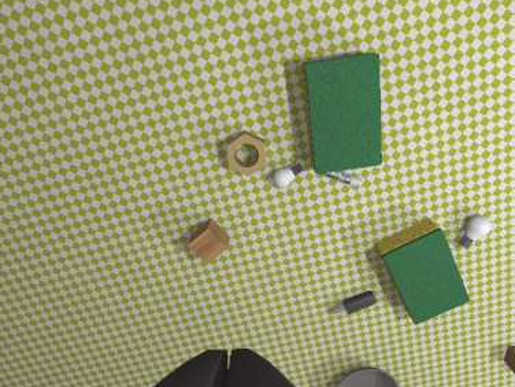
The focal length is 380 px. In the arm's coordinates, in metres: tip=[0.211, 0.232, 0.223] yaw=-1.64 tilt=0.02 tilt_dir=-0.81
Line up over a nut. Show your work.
Nut: at (245, 165)
Going straight down, the gripper lands at: (248, 150)
Error right in the picture ≈ -0.002 m
Error up in the picture ≈ -0.012 m
Picture right, in the arm's axes = (cos(yaw), sin(yaw)) = (cos(-1.64), sin(-1.64)) = (-0.069, -0.998)
Picture up, in the arm's axes = (-sin(yaw), cos(yaw)) = (0.998, -0.069)
Move = error right × picture right + error up × picture up = -0.002 × (-0.069, -0.998) + (-0.012) × (0.998, -0.069) = (-0.012, 0.003) m
Target = tip + move = (0.211, 0.232) + (-0.012, 0.003) = (0.199, 0.235) m
Distance to move = √((-0.012)² + 0.003²) = 0.012 m
Lined up already (within 0.02 m)? 0.012 < 0.02, so yes
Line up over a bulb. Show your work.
Bulb: at (286, 174)
Going straight down, the gripper lands at: (248, 150)
Error right in the picture ≈ 0.041 m
Error up in the picture ≈ -0.021 m
Picture right, in the arm's axes = (cos(yaw), sin(yaw)) = (cos(-1.64), sin(-1.64)) = (-0.069, -0.998)
Picture up, in the arm's axes = (-sin(yaw), cos(yaw)) = (0.998, -0.069)
Move = error right × picture right + error up × picture up = 0.041 × (-0.069, -0.998) + (-0.021) × (0.998, -0.069) = (-0.024, -0.039) m
Target = tip + move = (0.211, 0.232) + (-0.024, -0.039) = (0.187, 0.193) m
Distance to move = √((-0.024)² + (-0.039)²) = 0.046 m
Lined up already (within 0.02 m)? 0.046 ≥ 0.02, so no
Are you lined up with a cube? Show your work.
Cube: at (208, 240)
Going straight down, the gripper lands at: (248, 150)
Error right in the picture ≈ -0.044 m
Error up in the picture ≈ -0.090 m
Picture right, in the arm's axes = (cos(yaw), sin(yaw)) = (cos(-1.64), sin(-1.64)) = (-0.069, -0.998)
Picture up, in the arm's axes = (-sin(yaw), cos(yaw)) = (0.998, -0.069)
Move = error right × picture right + error up × picture up = -0.044 × (-0.069, -0.998) + (-0.090) × (0.998, -0.069) = (-0.087, 0.050) m
Target = tip + move = (0.211, 0.232) + (-0.087, 0.050) = (0.124, 0.282) m
Distance to move = √((-0.087)² + 0.050²) = 0.100 m
Lined up (within 0.02 m)? 0.100 ≥ 0.02, so no
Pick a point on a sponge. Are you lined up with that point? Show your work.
Sponge: at (343, 111)
Going straight down, the gripper lands at: (248, 150)
Error right in the picture ≈ 0.091 m
Error up in the picture ≈ 0.044 m
Picture right, in the arm's axes = (cos(yaw), sin(yaw)) = (cos(-1.64), sin(-1.64)) = (-0.069, -0.998)
Picture up, in the arm's axes = (-sin(yaw), cos(yaw)) = (0.998, -0.069)
Move = error right × picture right + error up × picture up = 0.091 × (-0.069, -0.998) + 0.044 × (0.998, -0.069) = (0.038, -0.094) m
Target = tip + move = (0.211, 0.232) + (0.038, -0.094) = (0.249, 0.138) m
Distance to move = √(0.038² + (-0.094)²) = 0.101 m
Lined up (within 0.02 m)? 0.101 ≥ 0.02, so no
